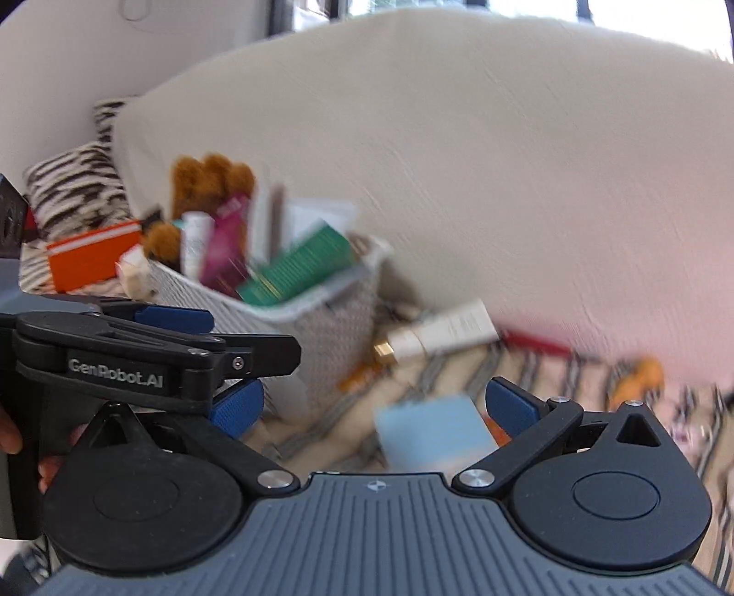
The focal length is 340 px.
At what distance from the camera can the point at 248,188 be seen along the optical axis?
41.9 cm

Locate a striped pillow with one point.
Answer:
(74, 184)

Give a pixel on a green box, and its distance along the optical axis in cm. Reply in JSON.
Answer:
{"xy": [298, 271], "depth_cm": 30.6}

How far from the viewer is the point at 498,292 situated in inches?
17.07

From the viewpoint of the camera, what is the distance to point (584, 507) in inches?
1.69

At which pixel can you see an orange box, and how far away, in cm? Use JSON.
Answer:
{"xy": [92, 257], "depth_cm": 56.5}

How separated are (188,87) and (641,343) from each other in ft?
3.779

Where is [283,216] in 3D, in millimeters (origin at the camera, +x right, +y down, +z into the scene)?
(-101, -91, 367)

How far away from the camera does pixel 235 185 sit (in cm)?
41.0

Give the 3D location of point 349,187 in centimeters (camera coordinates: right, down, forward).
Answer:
(-3.9, -17.4, 52.1)

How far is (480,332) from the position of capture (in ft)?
1.366

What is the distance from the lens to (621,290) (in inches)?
13.22

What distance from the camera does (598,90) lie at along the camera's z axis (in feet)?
0.981

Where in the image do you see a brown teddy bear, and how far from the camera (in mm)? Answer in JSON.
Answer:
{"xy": [207, 184], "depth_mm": 398}

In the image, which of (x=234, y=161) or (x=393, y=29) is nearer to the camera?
(x=393, y=29)

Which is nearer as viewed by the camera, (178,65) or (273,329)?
(273,329)

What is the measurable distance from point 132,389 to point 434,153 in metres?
0.456

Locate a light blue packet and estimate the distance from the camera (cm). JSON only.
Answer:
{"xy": [431, 436], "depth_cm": 33.4}

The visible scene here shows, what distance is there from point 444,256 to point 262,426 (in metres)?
0.319

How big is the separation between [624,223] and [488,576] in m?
0.421

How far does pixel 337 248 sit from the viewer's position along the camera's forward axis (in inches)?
12.61

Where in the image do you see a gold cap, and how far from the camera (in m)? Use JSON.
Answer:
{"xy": [385, 352], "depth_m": 0.436}

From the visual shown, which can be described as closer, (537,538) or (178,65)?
(537,538)
